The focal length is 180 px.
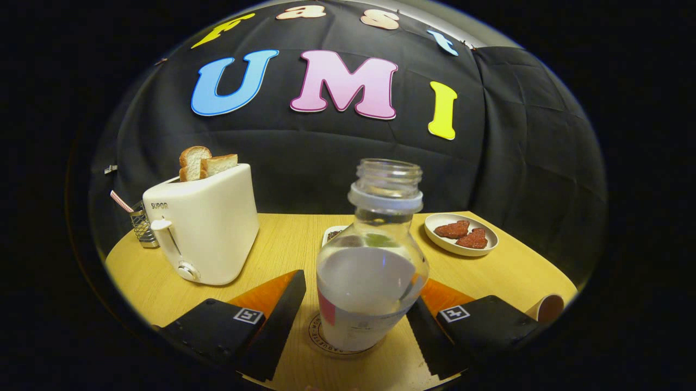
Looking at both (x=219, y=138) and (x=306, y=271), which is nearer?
(x=306, y=271)

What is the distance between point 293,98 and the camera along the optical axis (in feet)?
1.35

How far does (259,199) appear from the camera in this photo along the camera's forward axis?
0.48 meters

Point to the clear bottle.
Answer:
(372, 260)

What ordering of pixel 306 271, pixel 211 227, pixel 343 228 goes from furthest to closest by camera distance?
1. pixel 343 228
2. pixel 306 271
3. pixel 211 227

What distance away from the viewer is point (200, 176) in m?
0.17

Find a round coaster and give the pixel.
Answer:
(326,339)

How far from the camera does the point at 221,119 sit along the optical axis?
1.191 ft

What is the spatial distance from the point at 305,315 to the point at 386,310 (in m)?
0.13

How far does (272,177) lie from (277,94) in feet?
0.96

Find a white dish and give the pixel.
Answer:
(333, 233)

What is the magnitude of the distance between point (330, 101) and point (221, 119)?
34.3 cm

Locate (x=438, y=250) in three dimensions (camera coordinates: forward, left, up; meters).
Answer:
(0.319, -0.174, -0.111)

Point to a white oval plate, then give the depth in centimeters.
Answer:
(461, 234), 34.8 centimeters

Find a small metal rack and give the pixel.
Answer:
(142, 228)

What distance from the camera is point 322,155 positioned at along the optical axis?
0.49 m

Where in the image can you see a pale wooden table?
[505, 271]

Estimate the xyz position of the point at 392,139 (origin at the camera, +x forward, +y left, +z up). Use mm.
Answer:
(542, -133, 237)

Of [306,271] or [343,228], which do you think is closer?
[306,271]

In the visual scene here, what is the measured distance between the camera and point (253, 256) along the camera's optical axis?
251mm

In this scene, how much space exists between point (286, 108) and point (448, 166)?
0.65 metres

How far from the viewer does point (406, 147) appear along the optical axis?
0.57 m

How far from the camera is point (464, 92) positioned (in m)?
0.57
